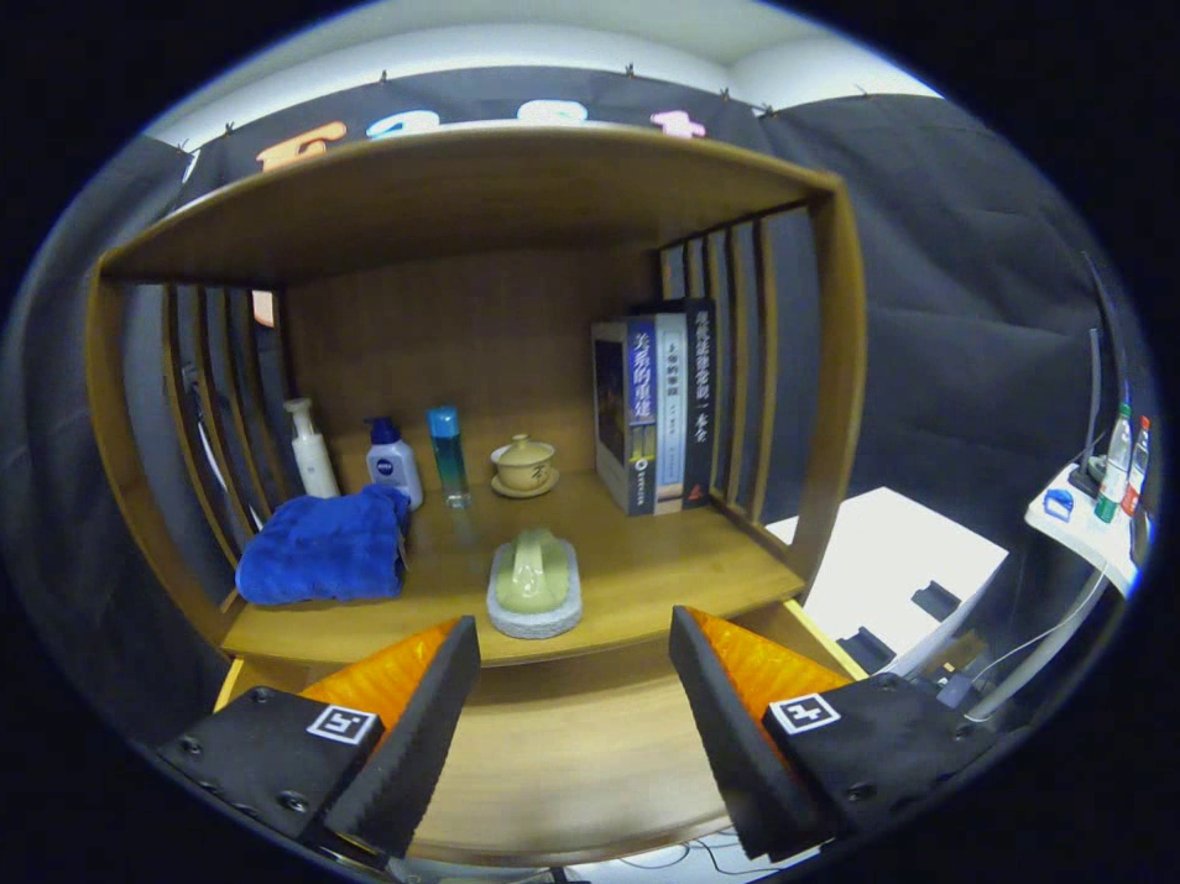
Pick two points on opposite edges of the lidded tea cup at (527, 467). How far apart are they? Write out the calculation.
Actual size ≈ 8.2 cm
Edges: (493, 464), (556, 470)
Size in the image = sqrt((556 - 493)^2 + (470 - 464)^2) = 63 px
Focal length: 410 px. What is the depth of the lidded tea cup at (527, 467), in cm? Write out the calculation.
Depth = focal length * actual size / size in the image = 410 * 8.2 / 63 = 53.4 cm
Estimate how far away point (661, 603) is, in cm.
31.2
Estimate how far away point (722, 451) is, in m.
0.463
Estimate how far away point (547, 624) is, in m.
0.276
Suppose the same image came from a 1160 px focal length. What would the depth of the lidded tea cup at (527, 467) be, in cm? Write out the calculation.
Depth = focal length * actual size / size in the image = 1160 * 8.2 / 63 = 151.0 cm
